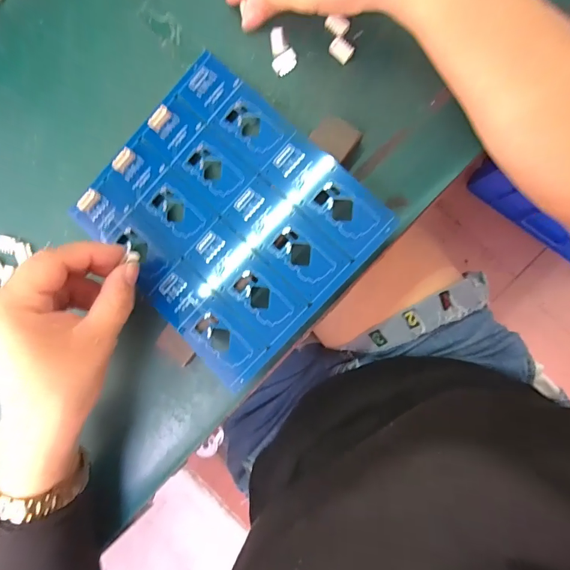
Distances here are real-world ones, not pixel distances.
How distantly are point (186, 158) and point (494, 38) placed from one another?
8.13 inches

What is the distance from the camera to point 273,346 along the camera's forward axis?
0.261m

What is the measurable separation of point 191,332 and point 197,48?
0.681ft

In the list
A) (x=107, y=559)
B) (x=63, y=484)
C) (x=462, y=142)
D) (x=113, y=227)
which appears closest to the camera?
(x=63, y=484)

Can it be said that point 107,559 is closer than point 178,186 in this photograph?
No

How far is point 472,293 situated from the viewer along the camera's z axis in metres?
0.389

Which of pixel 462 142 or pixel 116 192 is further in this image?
pixel 116 192

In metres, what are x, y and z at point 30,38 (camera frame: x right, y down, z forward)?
(-0.197, -0.191, 0.298)

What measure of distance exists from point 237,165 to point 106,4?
0.533 ft

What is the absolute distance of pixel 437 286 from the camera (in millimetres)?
373

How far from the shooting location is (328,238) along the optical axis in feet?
0.837

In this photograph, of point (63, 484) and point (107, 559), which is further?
point (107, 559)

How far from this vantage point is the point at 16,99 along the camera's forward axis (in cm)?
30.6

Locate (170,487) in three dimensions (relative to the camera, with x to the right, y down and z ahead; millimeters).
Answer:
(-277, 491, 931)

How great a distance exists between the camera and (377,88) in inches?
10.86

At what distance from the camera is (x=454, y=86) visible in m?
0.243

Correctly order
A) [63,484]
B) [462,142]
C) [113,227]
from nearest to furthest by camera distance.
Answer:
1. [63,484]
2. [462,142]
3. [113,227]

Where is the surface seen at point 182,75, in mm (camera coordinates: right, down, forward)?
(-76, -154, 283)

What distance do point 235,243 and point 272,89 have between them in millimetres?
115

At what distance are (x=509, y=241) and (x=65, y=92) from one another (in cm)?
105.6

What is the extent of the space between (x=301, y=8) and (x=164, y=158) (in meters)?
0.135

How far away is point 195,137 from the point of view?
278mm

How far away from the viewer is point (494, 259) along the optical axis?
1.046 m
